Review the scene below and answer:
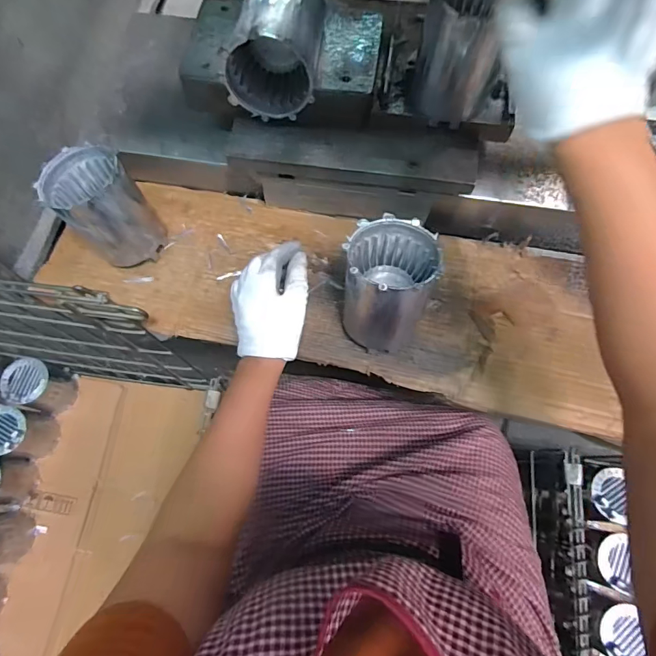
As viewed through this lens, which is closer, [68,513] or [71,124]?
[71,124]

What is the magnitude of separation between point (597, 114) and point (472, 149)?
21.7 centimetres

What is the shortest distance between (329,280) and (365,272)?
77mm

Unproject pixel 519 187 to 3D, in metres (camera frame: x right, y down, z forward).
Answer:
(0.229, -0.169, 0.529)

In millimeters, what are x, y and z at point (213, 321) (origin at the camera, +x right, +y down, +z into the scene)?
(-140, -8, 505)

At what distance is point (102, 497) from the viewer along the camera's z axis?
820 millimetres

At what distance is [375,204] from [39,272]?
1.459 ft

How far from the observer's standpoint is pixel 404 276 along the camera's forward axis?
1.535 feet

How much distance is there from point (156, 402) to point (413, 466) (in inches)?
23.26

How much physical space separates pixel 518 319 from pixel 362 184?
0.799 ft

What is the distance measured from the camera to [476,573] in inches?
19.29

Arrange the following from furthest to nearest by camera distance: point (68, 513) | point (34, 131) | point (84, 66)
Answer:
point (68, 513) > point (84, 66) > point (34, 131)

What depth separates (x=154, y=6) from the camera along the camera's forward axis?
0.74m

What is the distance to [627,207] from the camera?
0.940 feet

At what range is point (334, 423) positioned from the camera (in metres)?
0.66

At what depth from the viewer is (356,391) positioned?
0.83 metres

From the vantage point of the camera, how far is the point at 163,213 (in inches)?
21.72

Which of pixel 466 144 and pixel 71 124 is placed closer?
pixel 466 144

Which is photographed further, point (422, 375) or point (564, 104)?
point (422, 375)

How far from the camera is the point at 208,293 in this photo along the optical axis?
1.733 ft

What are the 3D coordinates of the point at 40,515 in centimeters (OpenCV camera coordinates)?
(-56.2, 36.7, 78.7)

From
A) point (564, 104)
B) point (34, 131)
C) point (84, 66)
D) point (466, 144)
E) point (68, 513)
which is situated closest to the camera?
point (564, 104)

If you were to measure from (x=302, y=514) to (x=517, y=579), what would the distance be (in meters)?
0.27
